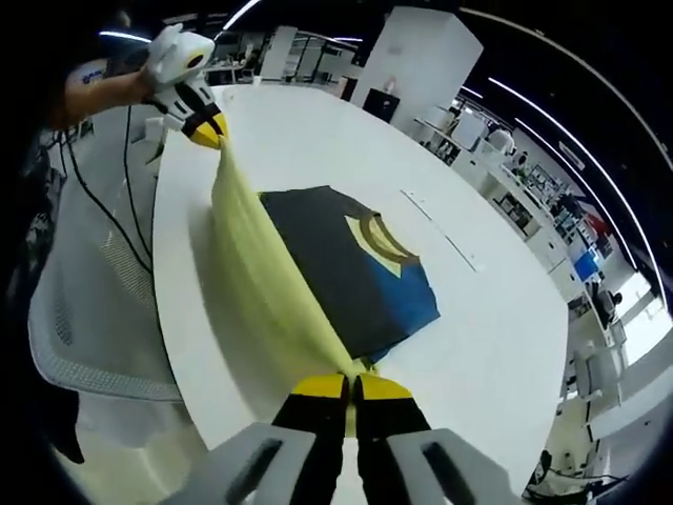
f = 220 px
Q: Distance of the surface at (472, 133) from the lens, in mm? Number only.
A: 1744
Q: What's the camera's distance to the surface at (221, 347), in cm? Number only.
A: 20.3
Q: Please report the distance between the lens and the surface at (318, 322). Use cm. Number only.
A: 14.0
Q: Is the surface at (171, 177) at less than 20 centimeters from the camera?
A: Nope
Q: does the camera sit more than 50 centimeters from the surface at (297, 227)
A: Nope
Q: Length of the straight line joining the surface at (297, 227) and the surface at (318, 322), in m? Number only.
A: 0.231
